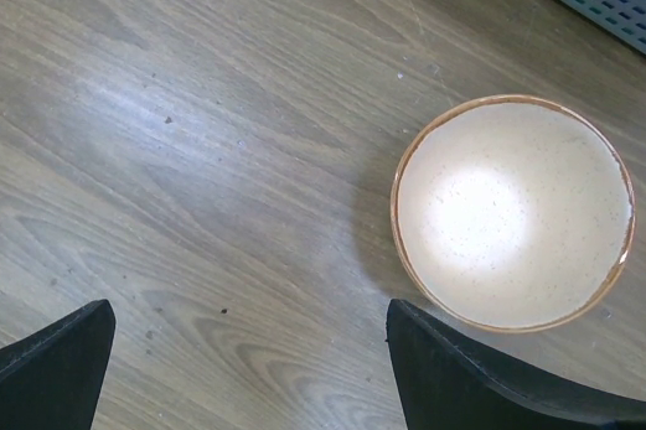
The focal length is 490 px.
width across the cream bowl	4.4 inches
